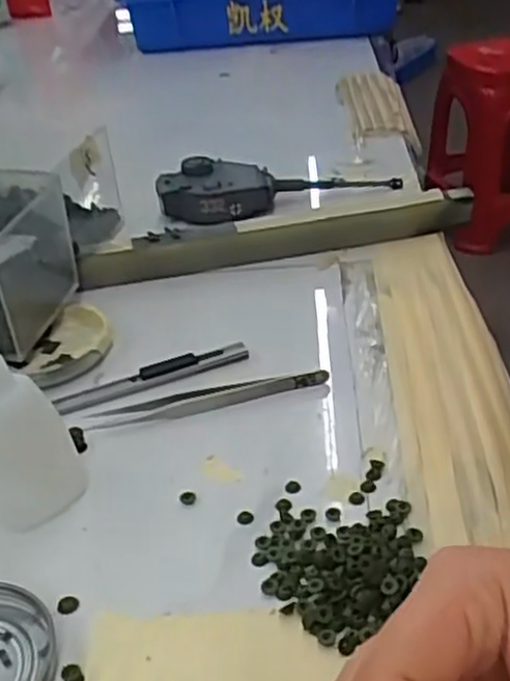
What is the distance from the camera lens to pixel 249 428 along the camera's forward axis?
0.40 metres

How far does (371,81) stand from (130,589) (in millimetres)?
661

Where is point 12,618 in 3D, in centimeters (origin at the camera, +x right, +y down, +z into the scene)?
(-9.6, 11.1, 30.4)

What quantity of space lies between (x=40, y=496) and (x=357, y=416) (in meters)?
0.16

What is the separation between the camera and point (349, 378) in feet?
1.39

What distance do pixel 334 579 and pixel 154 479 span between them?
110 millimetres

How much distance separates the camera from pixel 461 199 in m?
0.54

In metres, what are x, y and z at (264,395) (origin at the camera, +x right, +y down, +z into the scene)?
(0.006, 0.030, 0.414)

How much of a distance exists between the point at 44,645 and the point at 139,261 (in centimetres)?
29.2

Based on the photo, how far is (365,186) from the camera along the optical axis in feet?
2.08

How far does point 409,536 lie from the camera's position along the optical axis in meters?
0.31

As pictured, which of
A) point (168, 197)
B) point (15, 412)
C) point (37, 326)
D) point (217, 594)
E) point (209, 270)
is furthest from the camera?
point (168, 197)

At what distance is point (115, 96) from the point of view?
1.09 meters

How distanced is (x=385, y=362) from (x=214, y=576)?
0.535 feet

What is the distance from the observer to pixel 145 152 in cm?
112.2

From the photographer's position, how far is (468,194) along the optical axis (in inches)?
21.44

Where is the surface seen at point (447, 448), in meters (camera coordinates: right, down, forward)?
(0.091, 0.051, 0.351)

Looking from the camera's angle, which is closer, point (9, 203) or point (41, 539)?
point (41, 539)

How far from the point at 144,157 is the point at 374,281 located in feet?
2.28

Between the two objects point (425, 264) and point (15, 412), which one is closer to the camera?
point (15, 412)

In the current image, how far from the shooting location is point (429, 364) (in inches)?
16.44

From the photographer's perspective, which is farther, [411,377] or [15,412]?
[411,377]

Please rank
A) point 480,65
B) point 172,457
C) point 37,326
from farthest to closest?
1. point 480,65
2. point 37,326
3. point 172,457
